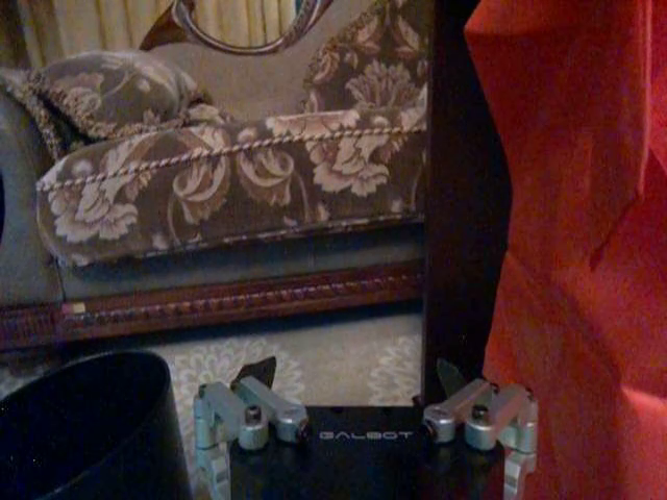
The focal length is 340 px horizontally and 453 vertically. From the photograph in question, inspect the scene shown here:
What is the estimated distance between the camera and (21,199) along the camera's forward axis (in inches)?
32.27

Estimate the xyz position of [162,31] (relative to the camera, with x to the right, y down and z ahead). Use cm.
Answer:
(-82.4, -79.0, 157.9)

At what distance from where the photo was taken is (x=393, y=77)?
54.22 inches

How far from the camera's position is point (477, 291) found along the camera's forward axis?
0.591 m

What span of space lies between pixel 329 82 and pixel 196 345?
901 millimetres

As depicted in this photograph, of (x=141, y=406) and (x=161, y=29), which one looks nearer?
(x=141, y=406)

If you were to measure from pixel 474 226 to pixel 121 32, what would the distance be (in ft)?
7.941

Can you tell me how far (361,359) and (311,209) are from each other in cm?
33.0

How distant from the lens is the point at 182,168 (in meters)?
0.787

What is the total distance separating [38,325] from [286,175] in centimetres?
73.3

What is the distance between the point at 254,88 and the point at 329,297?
3.216ft

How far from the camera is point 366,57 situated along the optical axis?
1.377 meters

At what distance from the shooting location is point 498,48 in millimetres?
231

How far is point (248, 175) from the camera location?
2.622 ft

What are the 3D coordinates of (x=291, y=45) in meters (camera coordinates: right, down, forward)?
(-0.223, -0.769, 1.641)

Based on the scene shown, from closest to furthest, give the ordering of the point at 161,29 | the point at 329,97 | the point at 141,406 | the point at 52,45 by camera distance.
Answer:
the point at 141,406, the point at 329,97, the point at 161,29, the point at 52,45

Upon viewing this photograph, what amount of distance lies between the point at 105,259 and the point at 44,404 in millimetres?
415

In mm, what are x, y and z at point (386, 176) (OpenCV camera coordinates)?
(119, -145, 827)

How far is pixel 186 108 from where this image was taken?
1238 mm

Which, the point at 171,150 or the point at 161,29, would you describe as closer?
the point at 171,150

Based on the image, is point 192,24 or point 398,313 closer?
point 398,313

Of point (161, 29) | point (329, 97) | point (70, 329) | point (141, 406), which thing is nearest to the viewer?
point (141, 406)

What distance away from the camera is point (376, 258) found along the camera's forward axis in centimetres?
96.7
